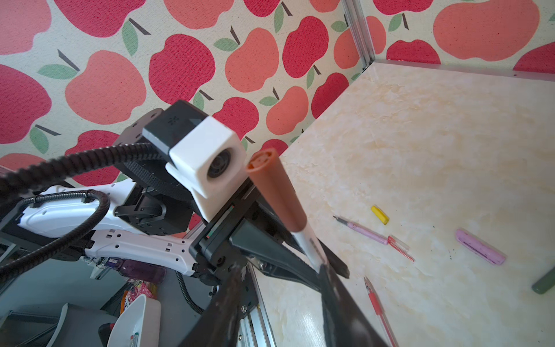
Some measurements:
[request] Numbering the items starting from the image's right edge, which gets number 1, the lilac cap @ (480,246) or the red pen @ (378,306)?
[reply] the lilac cap
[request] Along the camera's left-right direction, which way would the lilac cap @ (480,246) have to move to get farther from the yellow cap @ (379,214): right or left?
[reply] right
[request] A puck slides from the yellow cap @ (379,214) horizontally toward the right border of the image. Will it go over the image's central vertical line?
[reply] no
